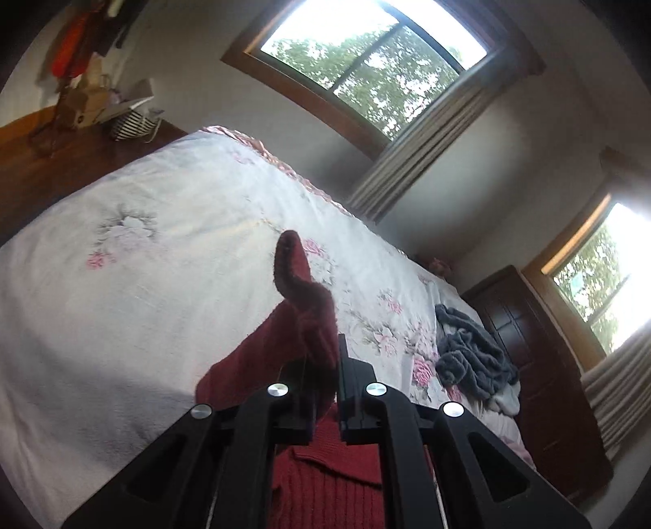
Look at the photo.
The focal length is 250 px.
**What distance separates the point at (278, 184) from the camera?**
39.6 inches

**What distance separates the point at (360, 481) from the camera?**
14.4 inches

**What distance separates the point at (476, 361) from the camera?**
36.1 inches

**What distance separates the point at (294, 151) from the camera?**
65.2 inches

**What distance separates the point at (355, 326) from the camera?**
30.2 inches

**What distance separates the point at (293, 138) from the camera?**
63.0 inches

